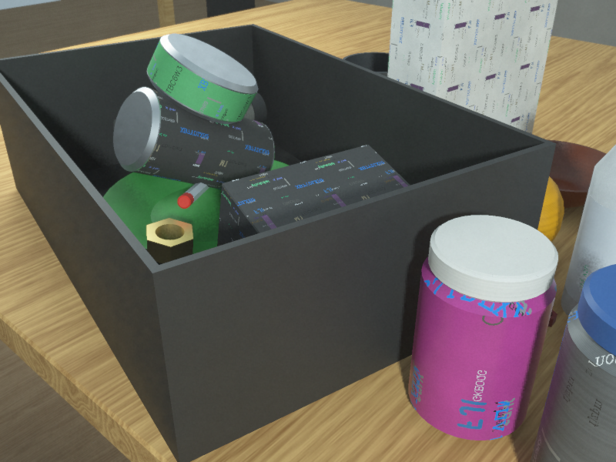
Estimate the distance that separates the surface at (148, 141) and the jar at (481, 325). In centimeters, please.
approx. 28.7 cm
Report the depth value at the surface at (420, 420). In centimeters, please.
approx. 35.8 cm
Between the jar at (481, 325) and the pencil at (192, 195), which is nearer the lens?
the jar
What's the camera depth reading for the can at (188, 142)? In centimeters, please.
approx. 49.3 cm
Say which is more distant from the camera: the surface at (336, 54) or the surface at (78, 38).
the surface at (78, 38)
Between the can at (188, 142) and the pencil at (192, 195), how far is it? In centimeters, please.
approx. 4.1 cm
How long would a straight line from the surface at (420, 420) to the surface at (116, 167) be? In centimeters, please.
approx. 41.3 cm
